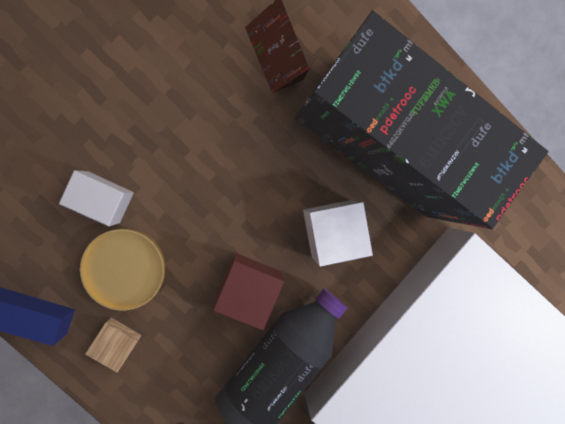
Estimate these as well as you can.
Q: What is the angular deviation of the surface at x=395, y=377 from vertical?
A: 90°
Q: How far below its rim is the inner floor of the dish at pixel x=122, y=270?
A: 9mm
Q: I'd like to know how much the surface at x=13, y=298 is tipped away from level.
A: 90°
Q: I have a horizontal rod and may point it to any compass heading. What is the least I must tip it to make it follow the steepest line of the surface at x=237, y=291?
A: 0°
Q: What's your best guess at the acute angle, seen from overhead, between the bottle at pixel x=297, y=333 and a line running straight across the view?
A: 51°
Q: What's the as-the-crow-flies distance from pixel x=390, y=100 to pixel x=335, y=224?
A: 129mm
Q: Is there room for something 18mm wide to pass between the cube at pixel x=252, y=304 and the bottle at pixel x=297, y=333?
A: no
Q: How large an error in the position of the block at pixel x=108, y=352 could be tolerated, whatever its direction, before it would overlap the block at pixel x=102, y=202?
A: 97mm
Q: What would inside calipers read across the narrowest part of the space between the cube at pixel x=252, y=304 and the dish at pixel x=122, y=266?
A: 56mm
